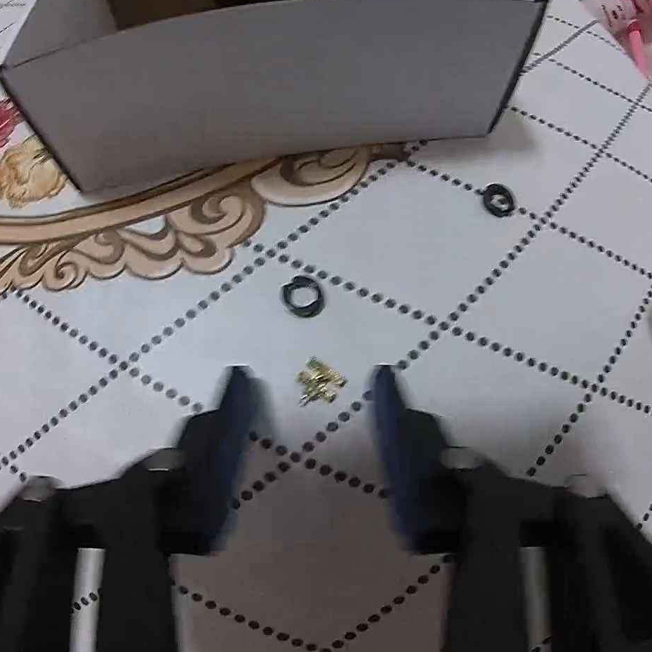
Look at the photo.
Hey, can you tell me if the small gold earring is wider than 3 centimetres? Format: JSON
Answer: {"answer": false}
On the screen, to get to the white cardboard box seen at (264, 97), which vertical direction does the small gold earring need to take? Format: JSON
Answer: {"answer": "up"}
